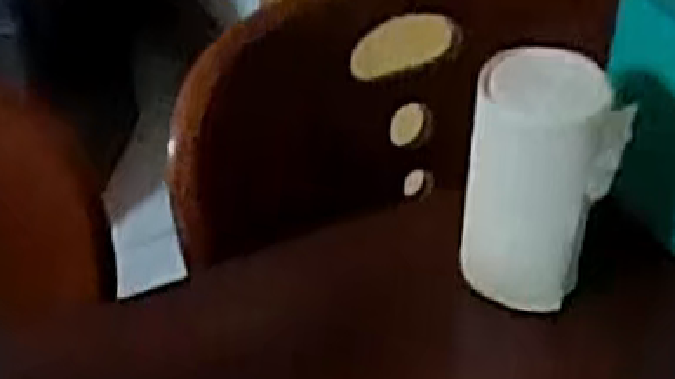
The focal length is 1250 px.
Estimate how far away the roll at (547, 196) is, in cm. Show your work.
Edges: (567, 48), (507, 307)
Real size ≈ 15.6 cm
Size in the image = √((567 - 507)² + (307 - 48)²) = 266 px
Depth = focal length × real size / size in the image = 1250 × 15.6 / 266 = 73.3 cm
